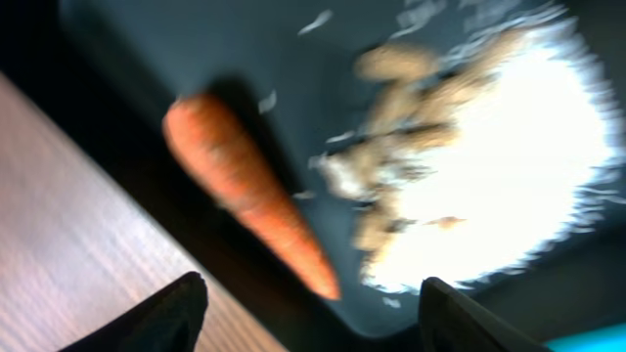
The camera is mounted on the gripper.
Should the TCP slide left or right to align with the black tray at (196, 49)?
left
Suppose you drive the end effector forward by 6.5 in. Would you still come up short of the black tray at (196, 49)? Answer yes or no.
No.
